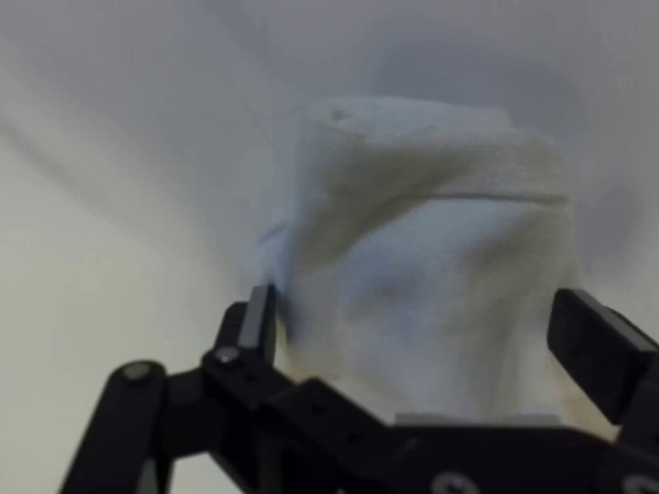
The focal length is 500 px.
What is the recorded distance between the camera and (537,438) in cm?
9.5

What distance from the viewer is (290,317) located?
0.536 ft

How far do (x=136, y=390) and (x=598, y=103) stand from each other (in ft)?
0.533

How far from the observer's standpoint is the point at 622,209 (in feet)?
0.585

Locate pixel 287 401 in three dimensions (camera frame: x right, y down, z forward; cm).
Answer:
(-0.8, 2.9, 9.3)

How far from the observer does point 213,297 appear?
0.186 m

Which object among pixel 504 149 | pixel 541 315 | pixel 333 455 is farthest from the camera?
pixel 541 315

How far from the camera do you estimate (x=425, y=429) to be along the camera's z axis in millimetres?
94

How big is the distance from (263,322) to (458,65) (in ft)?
0.336

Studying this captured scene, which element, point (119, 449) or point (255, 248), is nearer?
point (119, 449)

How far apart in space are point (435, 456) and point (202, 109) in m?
0.131

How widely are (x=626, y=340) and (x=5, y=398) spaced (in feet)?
0.717

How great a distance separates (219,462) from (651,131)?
0.168 metres

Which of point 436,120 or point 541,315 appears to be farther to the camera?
point 541,315

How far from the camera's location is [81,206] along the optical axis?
0.174 meters

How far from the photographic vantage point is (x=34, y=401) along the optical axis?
19.8cm

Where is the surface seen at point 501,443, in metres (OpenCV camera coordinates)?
(0.031, 0.036, 0.093)

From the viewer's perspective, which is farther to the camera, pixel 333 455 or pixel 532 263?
pixel 532 263

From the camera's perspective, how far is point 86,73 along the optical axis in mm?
161

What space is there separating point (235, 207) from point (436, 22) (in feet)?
0.292

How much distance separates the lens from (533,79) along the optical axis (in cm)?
16.5

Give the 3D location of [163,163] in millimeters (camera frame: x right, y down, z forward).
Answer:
(-57, -28, 171)

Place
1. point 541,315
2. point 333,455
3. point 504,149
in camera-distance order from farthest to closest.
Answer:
point 541,315 > point 504,149 > point 333,455
